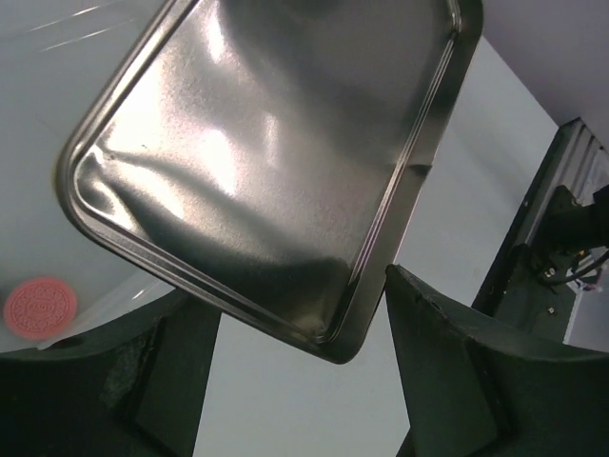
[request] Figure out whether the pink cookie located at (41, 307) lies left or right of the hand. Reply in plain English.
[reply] Going by the photo, left.
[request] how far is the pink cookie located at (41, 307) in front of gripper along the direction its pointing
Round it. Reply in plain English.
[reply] Still 0.05 m.
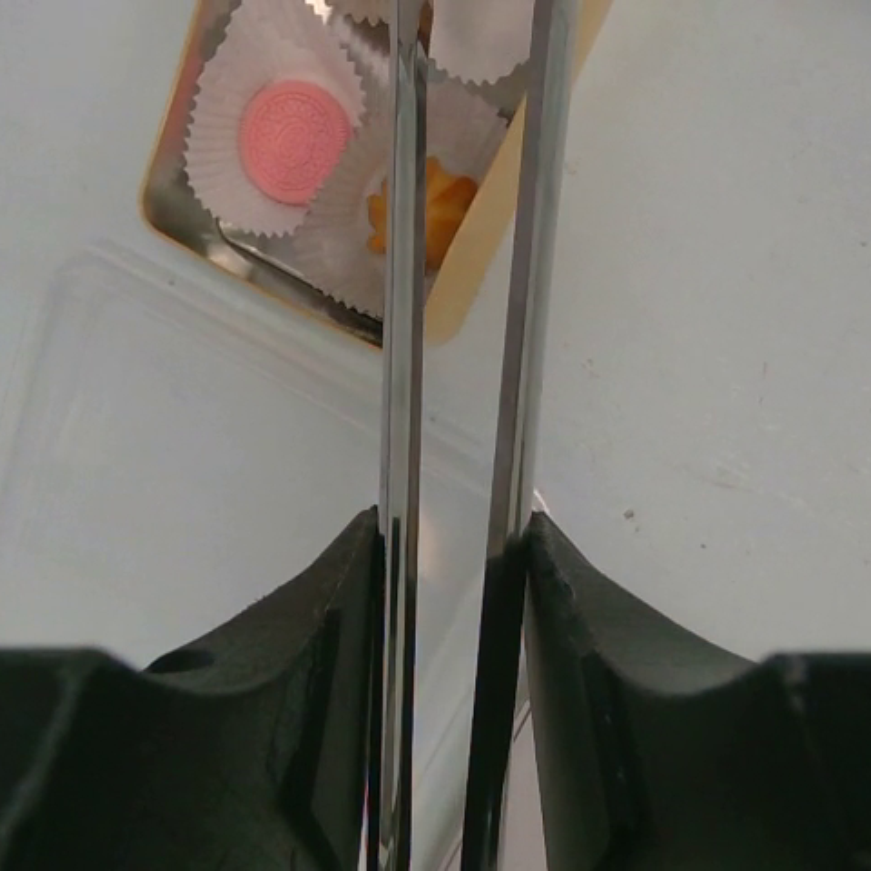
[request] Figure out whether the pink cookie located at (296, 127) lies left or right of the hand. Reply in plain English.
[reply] Going by the photo, left.
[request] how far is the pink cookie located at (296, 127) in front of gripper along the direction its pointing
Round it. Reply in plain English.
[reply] Still 0.18 m.
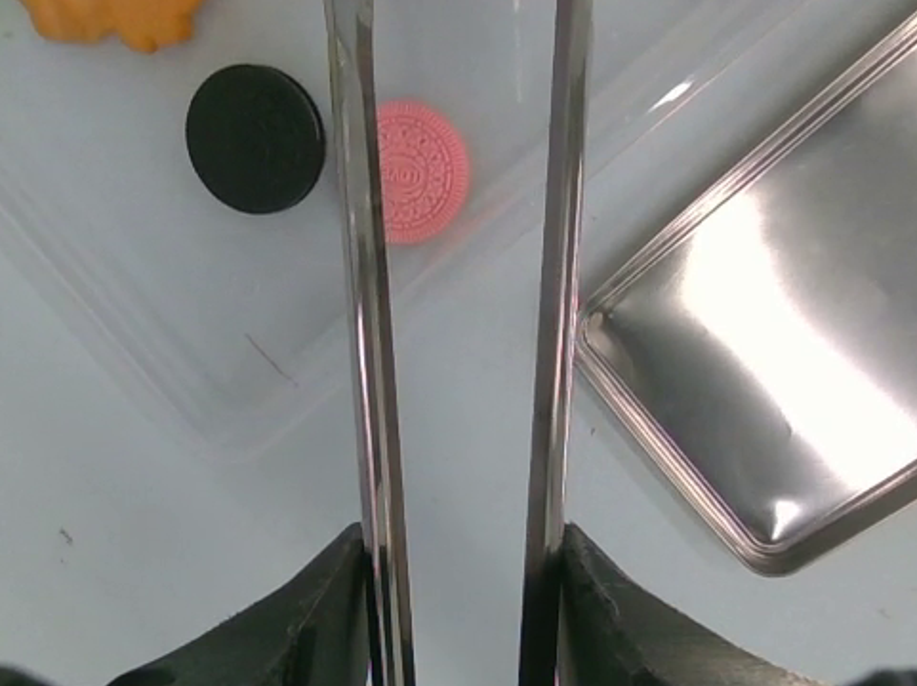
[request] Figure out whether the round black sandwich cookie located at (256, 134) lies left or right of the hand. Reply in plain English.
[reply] Going by the photo, left.
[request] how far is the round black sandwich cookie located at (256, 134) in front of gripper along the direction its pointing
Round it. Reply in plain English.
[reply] Still 0.15 m.
